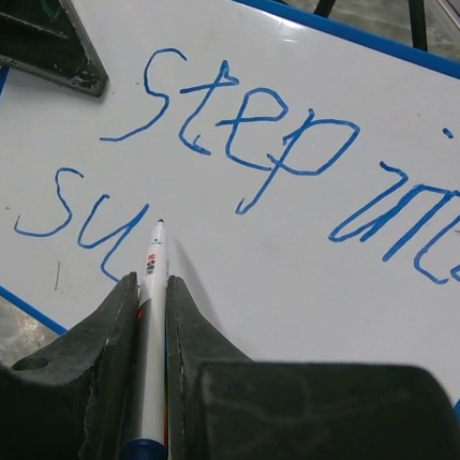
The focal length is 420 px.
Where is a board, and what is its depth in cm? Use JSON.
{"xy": [315, 159], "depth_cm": 20.6}
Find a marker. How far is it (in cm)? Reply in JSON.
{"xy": [144, 450], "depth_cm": 8.3}
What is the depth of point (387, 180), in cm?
19.6
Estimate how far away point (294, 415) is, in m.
0.032
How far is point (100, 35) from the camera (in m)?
0.238
